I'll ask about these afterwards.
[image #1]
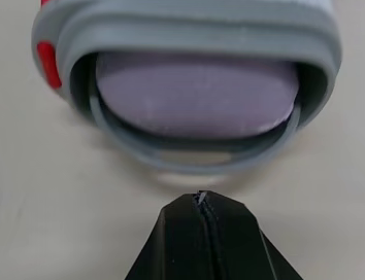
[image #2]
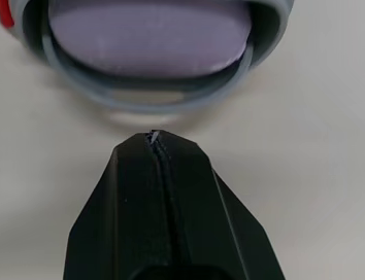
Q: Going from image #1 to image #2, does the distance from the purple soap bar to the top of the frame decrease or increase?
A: decrease
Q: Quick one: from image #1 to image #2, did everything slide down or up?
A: up
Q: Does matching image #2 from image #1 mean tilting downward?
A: yes
